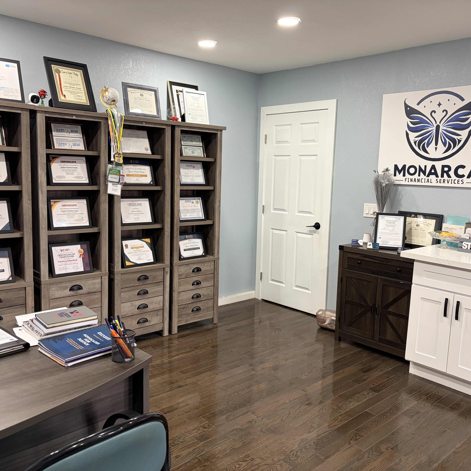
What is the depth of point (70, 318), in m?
1.986
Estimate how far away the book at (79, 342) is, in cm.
181.9
